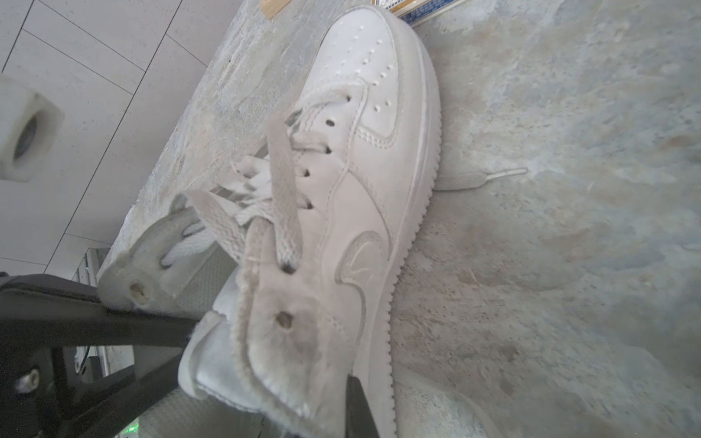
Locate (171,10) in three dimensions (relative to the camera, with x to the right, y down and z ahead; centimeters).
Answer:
(-26.0, -28.2, 41.5)

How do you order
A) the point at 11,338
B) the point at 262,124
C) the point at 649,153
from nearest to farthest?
the point at 11,338 < the point at 649,153 < the point at 262,124

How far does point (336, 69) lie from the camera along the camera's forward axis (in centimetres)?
18.9

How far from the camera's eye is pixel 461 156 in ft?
0.557

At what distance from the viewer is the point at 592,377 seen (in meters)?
0.116

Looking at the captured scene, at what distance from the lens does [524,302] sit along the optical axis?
0.442 ft

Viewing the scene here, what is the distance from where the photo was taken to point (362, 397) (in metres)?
0.082

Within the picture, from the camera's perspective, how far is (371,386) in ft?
0.429

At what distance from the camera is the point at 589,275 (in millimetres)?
125

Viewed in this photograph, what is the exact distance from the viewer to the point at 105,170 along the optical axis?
1.515 ft

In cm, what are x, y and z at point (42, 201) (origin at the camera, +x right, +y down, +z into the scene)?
(-49.7, -2.8, 44.3)

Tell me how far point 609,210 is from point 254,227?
14.4 cm

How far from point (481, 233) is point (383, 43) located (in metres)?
0.119

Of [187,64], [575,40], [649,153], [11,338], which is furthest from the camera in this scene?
[187,64]

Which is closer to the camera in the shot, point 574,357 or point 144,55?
point 574,357

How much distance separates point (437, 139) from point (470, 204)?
0.125ft

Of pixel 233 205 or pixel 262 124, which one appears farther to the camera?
pixel 262 124

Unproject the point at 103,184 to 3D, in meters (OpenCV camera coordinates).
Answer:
(-0.420, -0.055, 0.473)

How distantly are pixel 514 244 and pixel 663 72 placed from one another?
0.087 metres

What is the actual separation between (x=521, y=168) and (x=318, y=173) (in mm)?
101

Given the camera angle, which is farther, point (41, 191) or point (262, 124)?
point (41, 191)

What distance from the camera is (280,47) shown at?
1.051 feet

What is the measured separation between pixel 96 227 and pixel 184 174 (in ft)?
0.973
